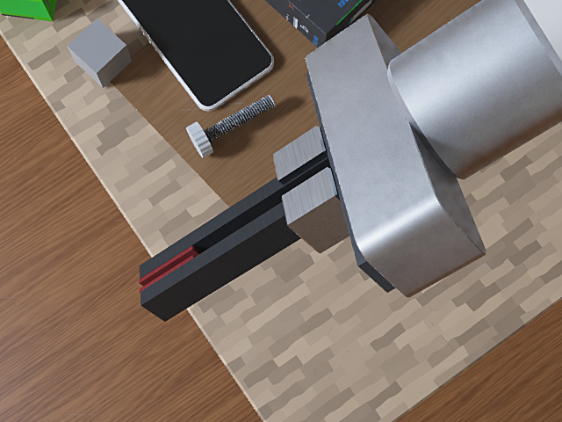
(1) please estimate depth for the cube at <100, 53>
Use mm. No need to be exact. Answer in JSON.
Solution: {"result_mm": 769}
(2) please estimate depth for the point at <405, 43>
Use mm. No need to be exact. Answer in JSON.
Solution: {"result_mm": 814}
(3) please estimate depth for the point at <138, 221>
Use mm. No need to be exact. Answer in JSON.
Solution: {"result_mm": 775}
(4) please estimate depth for the point at <436, 120>
Use mm. No need to be exact. Answer in JSON.
Solution: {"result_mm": 383}
(5) please estimate depth for the bolt at <226, 125>
Use mm. No need to be exact. Answer in JSON.
Solution: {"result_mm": 774}
(6) please estimate depth for the point at <392, 236>
Use mm. No need to be exact. Answer in JSON.
Solution: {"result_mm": 364}
